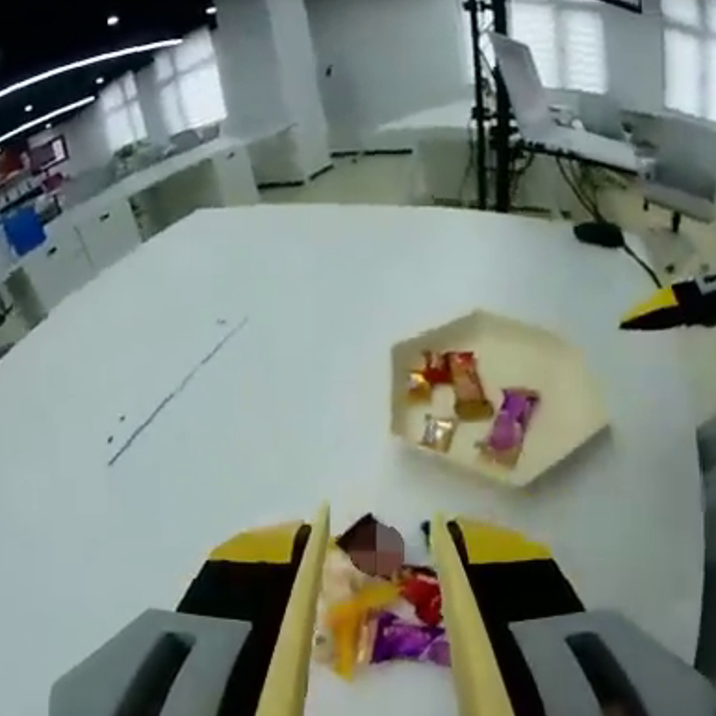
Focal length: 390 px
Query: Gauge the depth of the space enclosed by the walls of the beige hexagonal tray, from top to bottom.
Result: ~2.6 centimetres
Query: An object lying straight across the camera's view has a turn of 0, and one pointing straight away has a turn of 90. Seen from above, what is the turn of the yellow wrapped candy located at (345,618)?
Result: ~60 degrees
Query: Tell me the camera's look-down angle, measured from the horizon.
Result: ~40 degrees
